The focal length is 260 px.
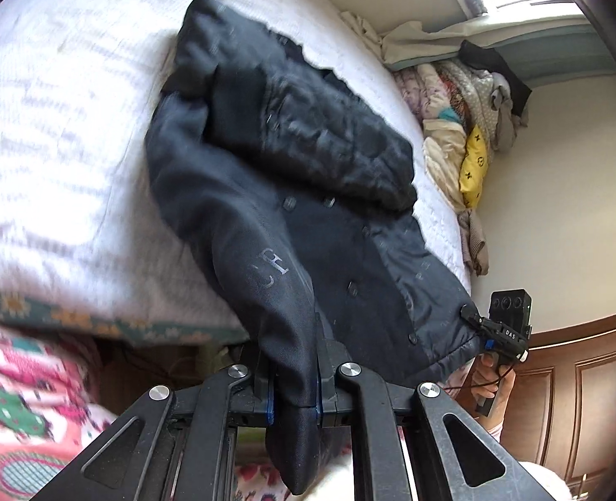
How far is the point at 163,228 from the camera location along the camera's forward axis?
0.193m

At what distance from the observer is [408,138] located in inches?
28.96

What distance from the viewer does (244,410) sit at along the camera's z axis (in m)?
0.063

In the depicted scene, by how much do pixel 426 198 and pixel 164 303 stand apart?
28.86 inches

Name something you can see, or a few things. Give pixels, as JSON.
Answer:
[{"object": "wooden wardrobe", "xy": [566, 394]}, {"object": "white quilted cover", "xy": [48, 147]}]

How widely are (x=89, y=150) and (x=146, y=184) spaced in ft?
0.222

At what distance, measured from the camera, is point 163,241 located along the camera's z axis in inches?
7.49

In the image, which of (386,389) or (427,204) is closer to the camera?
(386,389)

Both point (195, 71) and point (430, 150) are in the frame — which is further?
point (430, 150)

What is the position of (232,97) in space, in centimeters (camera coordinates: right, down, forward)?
(-6.4, -13.4, 18.9)

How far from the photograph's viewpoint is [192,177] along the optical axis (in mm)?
133

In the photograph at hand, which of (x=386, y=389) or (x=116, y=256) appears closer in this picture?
(x=386, y=389)

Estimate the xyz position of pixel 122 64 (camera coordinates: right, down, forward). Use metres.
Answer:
(-0.203, -0.213, 0.172)

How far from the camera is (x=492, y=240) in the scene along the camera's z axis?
1.003m

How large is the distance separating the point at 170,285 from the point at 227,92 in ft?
0.569

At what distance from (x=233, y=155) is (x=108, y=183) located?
11.4cm

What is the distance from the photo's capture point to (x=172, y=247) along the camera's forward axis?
0.641ft

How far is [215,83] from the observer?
18.0cm
